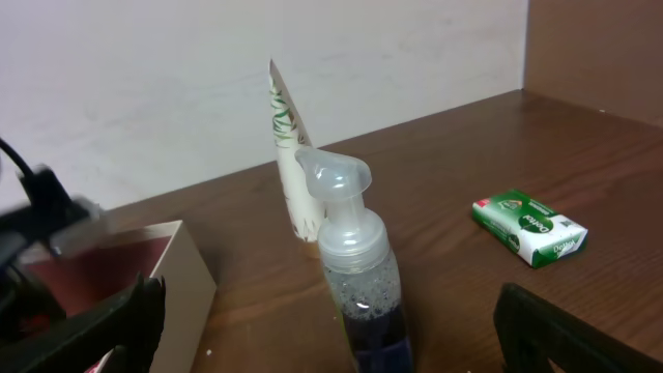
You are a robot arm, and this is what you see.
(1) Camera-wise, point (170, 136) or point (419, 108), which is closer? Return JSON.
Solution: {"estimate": "point (170, 136)"}
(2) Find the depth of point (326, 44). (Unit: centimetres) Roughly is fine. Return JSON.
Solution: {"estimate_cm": 56}
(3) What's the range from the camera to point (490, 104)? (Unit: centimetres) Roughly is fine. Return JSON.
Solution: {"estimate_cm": 65}
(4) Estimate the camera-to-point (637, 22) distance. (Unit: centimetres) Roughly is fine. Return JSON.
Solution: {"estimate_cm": 46}
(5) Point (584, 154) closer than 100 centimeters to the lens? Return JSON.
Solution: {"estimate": true}
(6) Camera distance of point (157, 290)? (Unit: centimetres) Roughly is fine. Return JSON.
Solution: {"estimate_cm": 9}
